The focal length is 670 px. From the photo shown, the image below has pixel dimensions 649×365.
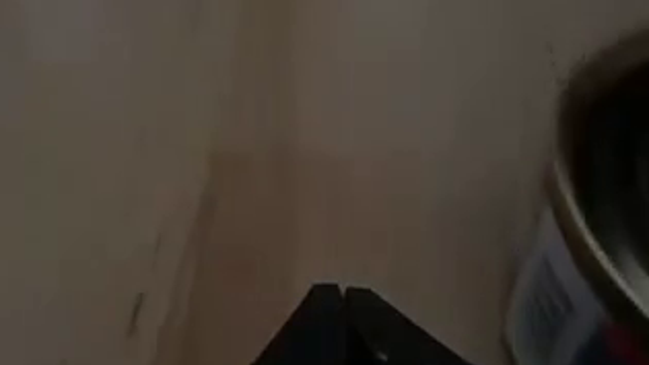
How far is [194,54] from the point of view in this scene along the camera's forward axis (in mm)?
181

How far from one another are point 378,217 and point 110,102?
7.4 cm

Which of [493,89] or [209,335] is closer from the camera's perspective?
[209,335]

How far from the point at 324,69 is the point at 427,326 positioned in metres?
0.080

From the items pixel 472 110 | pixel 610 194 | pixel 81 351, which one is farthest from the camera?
pixel 472 110

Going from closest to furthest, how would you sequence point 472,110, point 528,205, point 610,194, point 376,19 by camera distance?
point 610,194 < point 528,205 < point 472,110 < point 376,19

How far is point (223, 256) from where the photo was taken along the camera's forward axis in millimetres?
136

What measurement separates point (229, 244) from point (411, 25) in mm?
91

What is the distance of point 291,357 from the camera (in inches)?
3.07

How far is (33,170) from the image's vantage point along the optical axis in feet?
0.492

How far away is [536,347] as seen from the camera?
10.8 cm

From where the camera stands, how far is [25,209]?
14.2 centimetres

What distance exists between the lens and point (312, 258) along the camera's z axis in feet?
0.449

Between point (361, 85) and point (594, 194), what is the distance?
0.089 metres

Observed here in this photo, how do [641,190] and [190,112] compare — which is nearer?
[641,190]

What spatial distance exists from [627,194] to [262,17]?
12.5cm

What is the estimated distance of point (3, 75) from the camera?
0.563ft

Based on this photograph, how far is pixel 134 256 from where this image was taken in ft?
0.442

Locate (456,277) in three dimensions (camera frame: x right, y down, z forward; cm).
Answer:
(2.6, 1.9, 13.5)

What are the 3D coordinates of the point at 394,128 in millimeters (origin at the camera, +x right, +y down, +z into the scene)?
(17, -13, 164)

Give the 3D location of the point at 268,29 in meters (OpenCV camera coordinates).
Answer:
(-0.016, -0.043, 0.190)

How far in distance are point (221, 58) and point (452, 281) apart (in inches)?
3.46

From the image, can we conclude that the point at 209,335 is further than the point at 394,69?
No
